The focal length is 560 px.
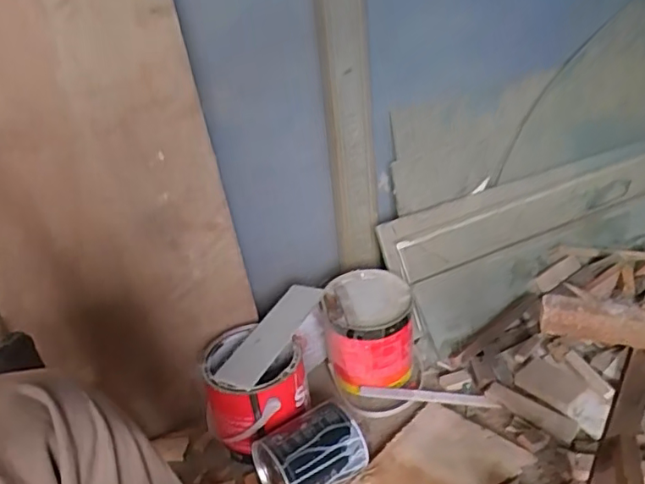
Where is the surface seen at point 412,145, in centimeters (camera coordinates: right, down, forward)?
(17.0, -18.3, 104.7)

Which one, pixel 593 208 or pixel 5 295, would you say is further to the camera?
pixel 593 208

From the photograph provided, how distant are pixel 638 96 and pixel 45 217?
1.10 meters

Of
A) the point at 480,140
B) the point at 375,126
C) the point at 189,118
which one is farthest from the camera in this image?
the point at 480,140

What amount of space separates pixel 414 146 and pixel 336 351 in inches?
16.15

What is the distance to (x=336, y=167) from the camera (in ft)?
3.40

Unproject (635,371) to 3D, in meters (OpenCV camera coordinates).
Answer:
(0.308, 0.127, 0.547)

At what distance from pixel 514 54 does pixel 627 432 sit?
77.2 cm

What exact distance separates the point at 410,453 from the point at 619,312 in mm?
408

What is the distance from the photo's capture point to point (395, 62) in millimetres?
989

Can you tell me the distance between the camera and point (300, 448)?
2.395 feet

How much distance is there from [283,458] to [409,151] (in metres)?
0.59

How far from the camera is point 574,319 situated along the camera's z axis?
0.53 meters

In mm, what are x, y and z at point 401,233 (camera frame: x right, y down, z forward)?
(144, -15, 1010)

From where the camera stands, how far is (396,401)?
91.1 centimetres

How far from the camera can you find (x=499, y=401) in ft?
2.91

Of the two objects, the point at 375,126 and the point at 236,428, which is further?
the point at 375,126

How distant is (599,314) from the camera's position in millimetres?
527

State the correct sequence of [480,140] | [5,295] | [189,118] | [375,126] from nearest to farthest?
[5,295] < [189,118] < [375,126] < [480,140]

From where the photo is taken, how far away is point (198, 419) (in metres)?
0.91

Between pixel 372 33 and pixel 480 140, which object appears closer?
pixel 372 33

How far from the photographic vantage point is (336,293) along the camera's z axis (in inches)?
36.47

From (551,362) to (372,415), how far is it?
325 millimetres
